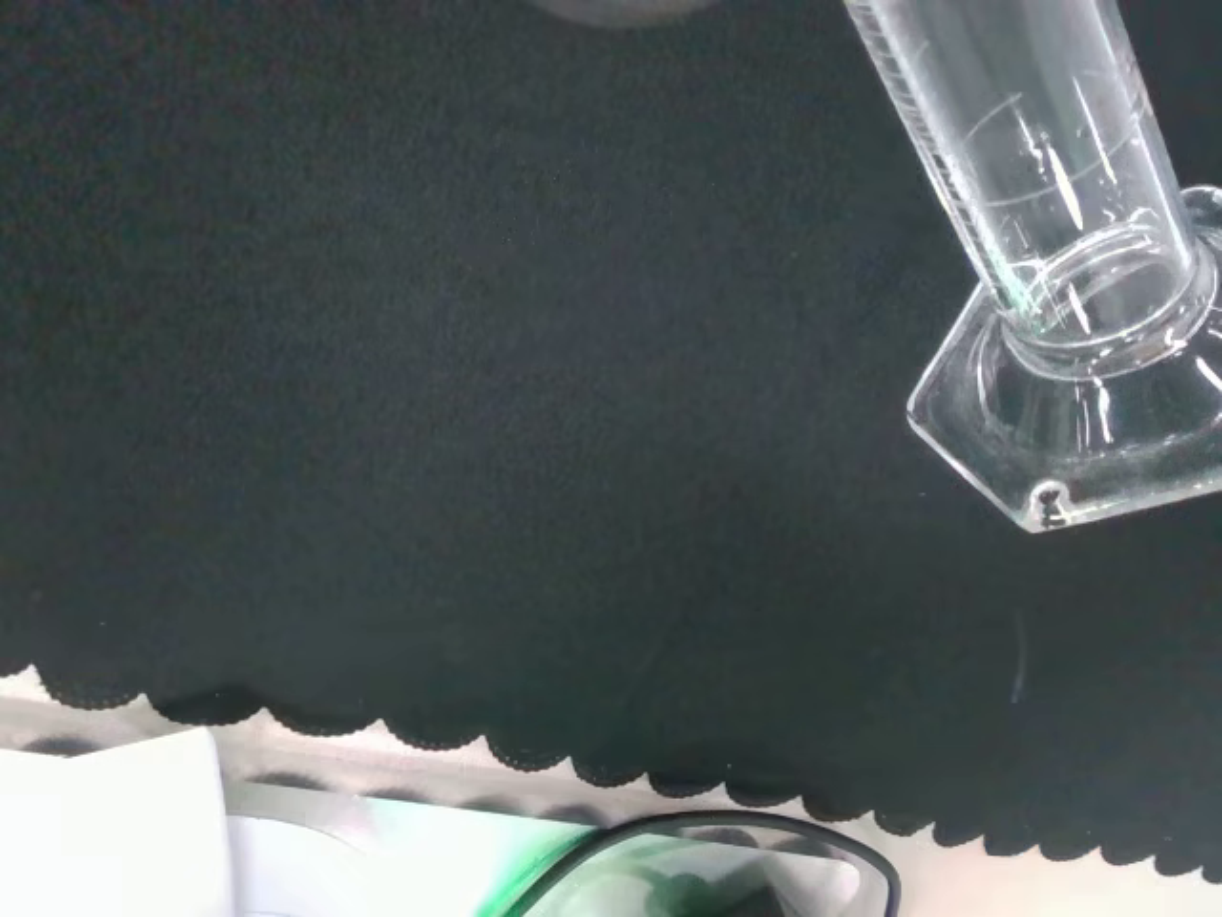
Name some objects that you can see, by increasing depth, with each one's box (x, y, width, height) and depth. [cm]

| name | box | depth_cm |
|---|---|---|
| black cloth | [0, 0, 1222, 879] | 33.3 |
| white paper | [229, 816, 143, 101] | 40.5 |

